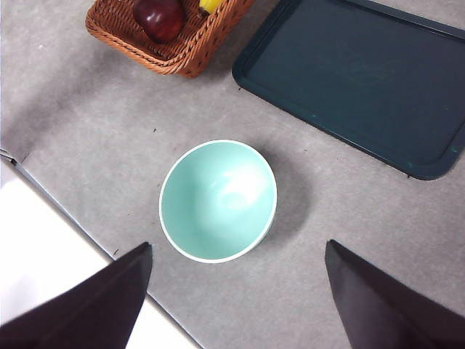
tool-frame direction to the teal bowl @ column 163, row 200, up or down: down
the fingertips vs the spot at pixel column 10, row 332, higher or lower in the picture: higher
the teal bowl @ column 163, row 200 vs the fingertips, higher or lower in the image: higher
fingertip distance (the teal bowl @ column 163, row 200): 232 millimetres
